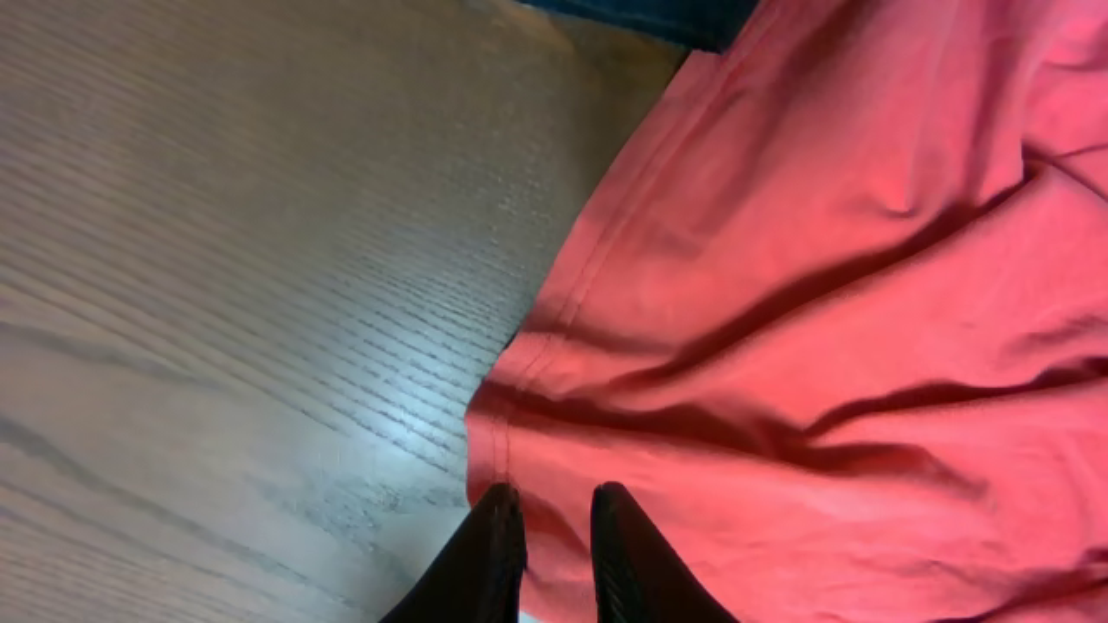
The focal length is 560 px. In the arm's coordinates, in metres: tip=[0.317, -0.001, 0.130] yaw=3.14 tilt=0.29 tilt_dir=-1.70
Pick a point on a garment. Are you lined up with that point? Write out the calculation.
Garment: at (805, 355)
Where the gripper would land: (543, 337)
Error right in the picture ≈ 0.110 m
Error up in the picture ≈ -0.007 m
Picture right, in the arm's axes = (cos(yaw), sin(yaw)) = (cos(3.14), sin(3.14)) = (-1.000, 0.002)
Picture up, in the arm's axes = (-sin(yaw), cos(yaw)) = (-0.002, -1.000)
Move = error right × picture right + error up × picture up = 0.110 × (-1.000, 0.002) + (-0.007) × (-0.002, -1.000) = (-0.110, 0.007) m
Goal = tip + move = (0.317, -0.001) + (-0.110, 0.007) = (0.207, 0.006) m
Length of the move = √((-0.110)² + 0.007²) = 0.110 m
Lined up (within 0.02 m)? 0.110 ≥ 0.02, so no
